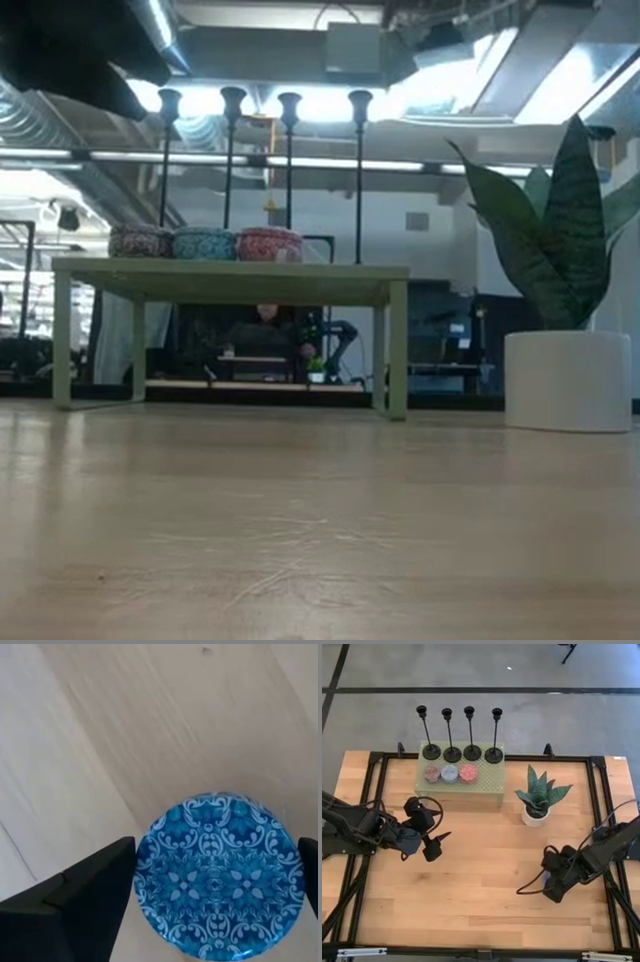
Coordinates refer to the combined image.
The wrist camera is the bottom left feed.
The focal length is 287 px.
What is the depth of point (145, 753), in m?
0.134
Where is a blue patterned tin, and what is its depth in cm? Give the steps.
Location: (215, 875)
Endpoints: (145, 915), (292, 842)
Size in the image = sqrt((292 - 145)^2 + (915 - 842)^2) = 164 px
True size: about 5.8 cm
Depth = focal length * true size / size in the image = 287 * 5.8 / 164 = 10.1 cm
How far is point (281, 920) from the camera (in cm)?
9.8
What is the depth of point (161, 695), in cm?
13.0
